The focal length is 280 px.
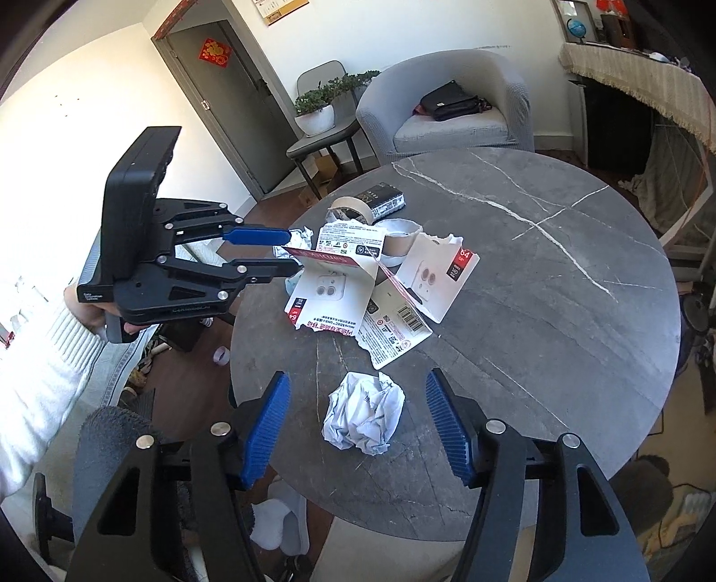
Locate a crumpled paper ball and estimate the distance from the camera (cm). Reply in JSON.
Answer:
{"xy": [364, 414], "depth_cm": 14.3}

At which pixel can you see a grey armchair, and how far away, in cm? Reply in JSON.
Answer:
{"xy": [452, 133], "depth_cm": 85.9}

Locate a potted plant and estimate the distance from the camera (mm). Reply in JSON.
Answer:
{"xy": [315, 109], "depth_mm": 1126}

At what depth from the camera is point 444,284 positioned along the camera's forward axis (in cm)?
19.0

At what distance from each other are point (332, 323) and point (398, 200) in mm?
173

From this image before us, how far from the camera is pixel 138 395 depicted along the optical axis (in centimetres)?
122.4

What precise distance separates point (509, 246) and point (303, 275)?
0.19 m

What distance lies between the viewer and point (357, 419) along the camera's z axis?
5.57 inches

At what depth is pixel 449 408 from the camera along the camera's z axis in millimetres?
88

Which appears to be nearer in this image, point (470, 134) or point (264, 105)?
point (470, 134)

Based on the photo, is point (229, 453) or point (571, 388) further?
point (571, 388)

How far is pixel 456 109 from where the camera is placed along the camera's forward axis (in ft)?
2.98

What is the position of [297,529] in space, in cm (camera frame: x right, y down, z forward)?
(-15.3, 58.4, 51.3)

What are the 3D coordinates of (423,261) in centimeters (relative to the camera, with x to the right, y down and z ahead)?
(5.3, -3.3, 21.6)

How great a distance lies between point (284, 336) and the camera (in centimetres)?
25.3

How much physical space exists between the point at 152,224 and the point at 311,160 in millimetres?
2780

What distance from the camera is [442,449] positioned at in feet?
0.46

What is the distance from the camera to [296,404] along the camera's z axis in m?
0.20

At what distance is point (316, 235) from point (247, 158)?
2358 mm

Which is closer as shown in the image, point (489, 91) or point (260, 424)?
point (260, 424)
